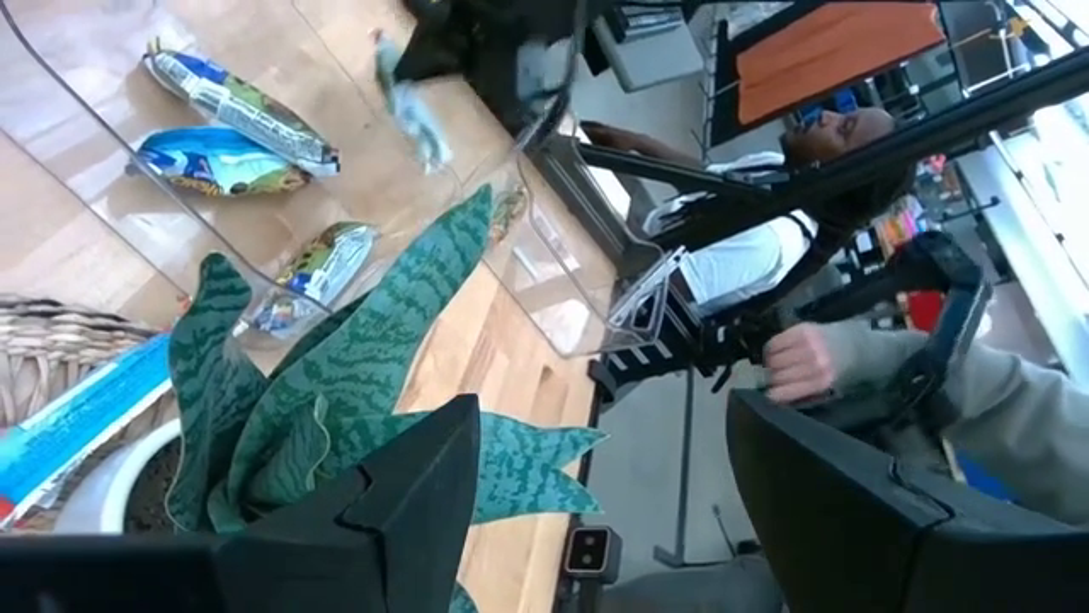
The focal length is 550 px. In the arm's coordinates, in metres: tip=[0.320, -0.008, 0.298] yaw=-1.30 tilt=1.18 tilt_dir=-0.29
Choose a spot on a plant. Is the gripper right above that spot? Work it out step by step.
Plant: pixel (296, 445)
Going straight down, the gripper lands at: (220, 513)
Gap right in the image ≈ 0.003 m
Gap up in the image ≈ 0.018 m
Image right, in the arm's axes = (cos(yaw), sin(yaw)) = (cos(-1.30), sin(-1.30)) = (0.267, -0.964)
Image up, in the arm's axes = (-sin(yaw), cos(yaw)) = (0.964, 0.267)
Move = gap right × image right + gap up × image up = 0.003 × (0.267, -0.964) + 0.018 × (0.964, 0.267) = (0.018, 0.002) m
New position = tip + move = (0.320, -0.008) + (0.018, 0.002) = (0.338, -0.006) m
Length of the move = √(0.018² + 0.002²) = 0.018 m
Lined up (within 0.02 m)? 0.018 < 0.02, so yes
